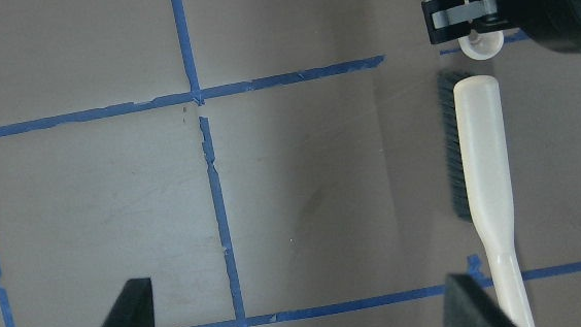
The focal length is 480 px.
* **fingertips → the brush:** 0.31 m.
